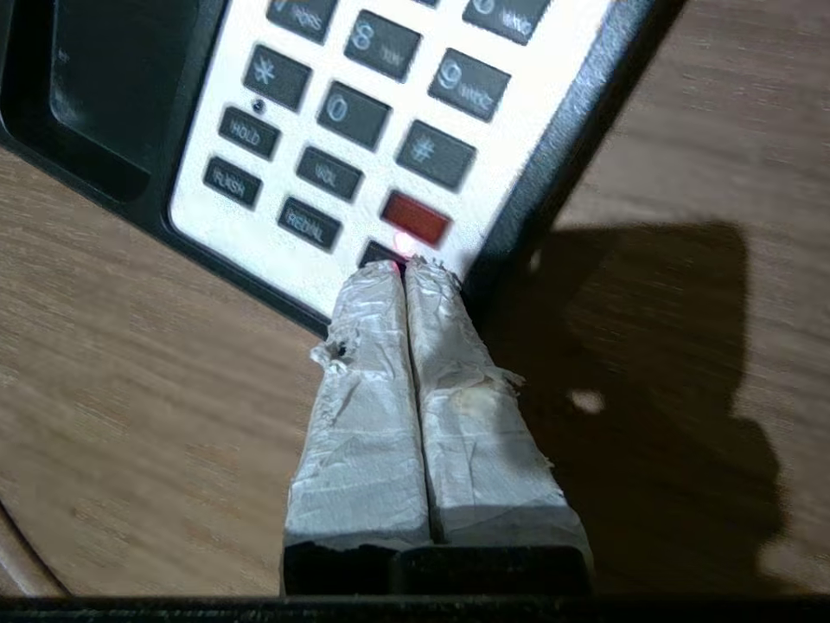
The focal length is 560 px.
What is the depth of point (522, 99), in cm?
10.5
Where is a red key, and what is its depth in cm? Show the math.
Pixel: (406, 213)
Endpoints: (386, 202), (442, 233)
Size in the image = √((442 - 386)² + (233 - 202)²) = 64 px
Actual size ≈ 1.4 cm
Distance = focal length × actual size / size in the image = 560 × 1.4 / 64 = 12.2 cm
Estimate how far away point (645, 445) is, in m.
0.14
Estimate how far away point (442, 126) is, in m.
0.11
